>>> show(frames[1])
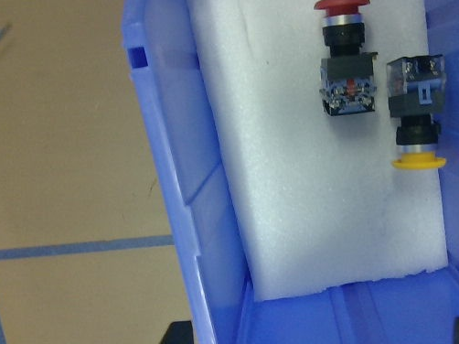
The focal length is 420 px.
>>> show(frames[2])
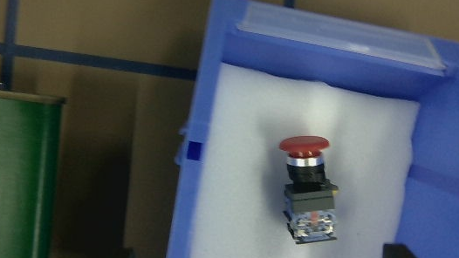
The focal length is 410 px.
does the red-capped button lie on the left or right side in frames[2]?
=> right
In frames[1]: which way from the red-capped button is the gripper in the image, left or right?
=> left
